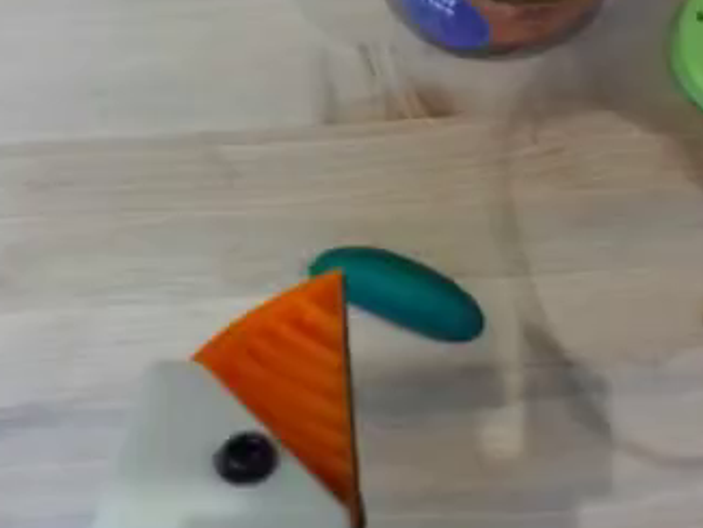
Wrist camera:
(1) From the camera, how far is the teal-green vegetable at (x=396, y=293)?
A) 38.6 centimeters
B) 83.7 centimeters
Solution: A
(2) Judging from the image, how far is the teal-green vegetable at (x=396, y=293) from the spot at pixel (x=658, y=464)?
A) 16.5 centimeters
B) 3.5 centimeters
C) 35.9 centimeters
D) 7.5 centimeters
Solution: A
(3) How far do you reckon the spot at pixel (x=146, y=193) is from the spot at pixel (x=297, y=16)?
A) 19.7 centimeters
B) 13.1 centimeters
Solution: B
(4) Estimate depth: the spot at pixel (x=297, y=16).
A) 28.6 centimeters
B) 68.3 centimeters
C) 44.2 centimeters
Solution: C
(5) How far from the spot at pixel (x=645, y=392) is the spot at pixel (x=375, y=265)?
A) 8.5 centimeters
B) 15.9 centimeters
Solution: B
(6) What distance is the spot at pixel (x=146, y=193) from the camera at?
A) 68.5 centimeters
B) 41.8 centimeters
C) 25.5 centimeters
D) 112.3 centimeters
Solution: B
